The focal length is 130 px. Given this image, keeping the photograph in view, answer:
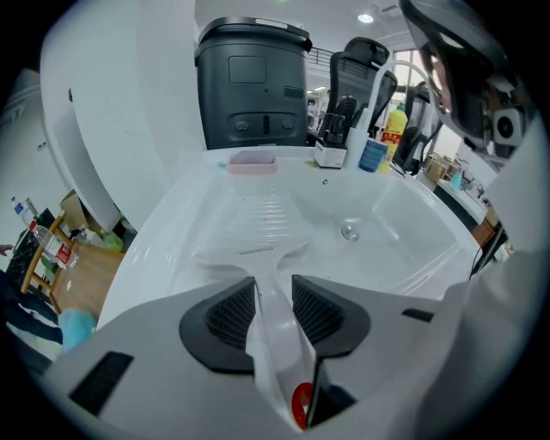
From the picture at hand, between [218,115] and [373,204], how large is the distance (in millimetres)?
688

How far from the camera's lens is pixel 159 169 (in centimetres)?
17.8

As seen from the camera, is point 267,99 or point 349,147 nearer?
point 349,147

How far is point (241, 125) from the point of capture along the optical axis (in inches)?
18.74

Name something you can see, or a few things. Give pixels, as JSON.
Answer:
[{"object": "black bin", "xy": [248, 82]}, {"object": "blade", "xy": [248, 250]}, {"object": "handle", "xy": [270, 318]}]

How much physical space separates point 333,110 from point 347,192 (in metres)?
0.630

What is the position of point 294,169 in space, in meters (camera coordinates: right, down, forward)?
(0.051, -0.123, 0.319)

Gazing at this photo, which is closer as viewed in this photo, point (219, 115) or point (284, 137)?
point (219, 115)

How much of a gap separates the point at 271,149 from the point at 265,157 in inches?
2.49

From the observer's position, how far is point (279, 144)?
0.594 meters

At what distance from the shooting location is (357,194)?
1.174 ft

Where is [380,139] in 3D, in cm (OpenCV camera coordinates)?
(32.5, -23.9, 29.5)

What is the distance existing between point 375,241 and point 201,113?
80.7 centimetres

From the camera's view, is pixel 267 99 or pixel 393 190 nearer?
pixel 393 190

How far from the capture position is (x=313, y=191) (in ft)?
1.147

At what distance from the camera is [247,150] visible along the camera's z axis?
321mm

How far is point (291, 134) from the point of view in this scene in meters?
0.587

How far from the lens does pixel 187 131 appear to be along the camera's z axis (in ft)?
0.796
